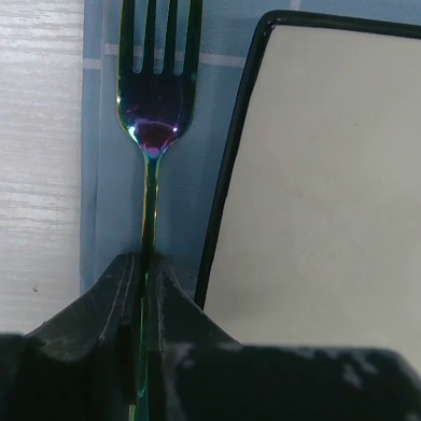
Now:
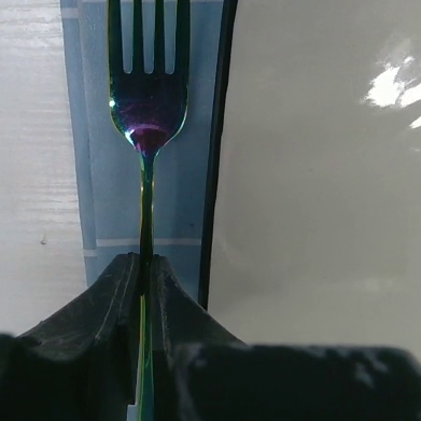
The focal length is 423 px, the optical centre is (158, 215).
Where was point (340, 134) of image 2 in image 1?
[346, 202]
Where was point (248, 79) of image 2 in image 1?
[264, 144]
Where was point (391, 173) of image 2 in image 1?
[387, 240]
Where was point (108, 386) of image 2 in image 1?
on the gripper
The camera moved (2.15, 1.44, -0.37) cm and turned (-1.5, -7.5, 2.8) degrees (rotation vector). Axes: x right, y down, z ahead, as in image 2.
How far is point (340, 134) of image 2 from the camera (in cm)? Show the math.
In image 1: (346, 202)
Lens distortion: small
Without the rotation = (346, 202) rotated by (1.5, 7.5, -2.8) degrees = (416, 178)
Shift in x = 416 - 340 = 76 px
Pixels from centre = 416 - 158 = 258 px
Depth = (focal length × move right - pixels from centre × move ahead) / shift = (423 × 2.15 - 258 × (-0.37)) / 76 = (909.45 - (-95.46)) / 76 = 1004.91 / 76 = 13.2 cm
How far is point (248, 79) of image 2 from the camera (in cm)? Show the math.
In image 1: (264, 144)
Lens distortion: small
Without the rotation = (264, 144) rotated by (1.5, 7.5, -2.8) degrees = (322, 123)
Shift in x = 322 - 248 = 74 px
Pixels from centre = 322 - 158 = 164 px
Depth = (focal length × move right - pixels from centre × move ahead) / shift = (423 × 2.15 - 164 × (-0.37)) / 74 = (909.45 - (-60.68)) / 74 = 970.13 / 74 = 13.1 cm
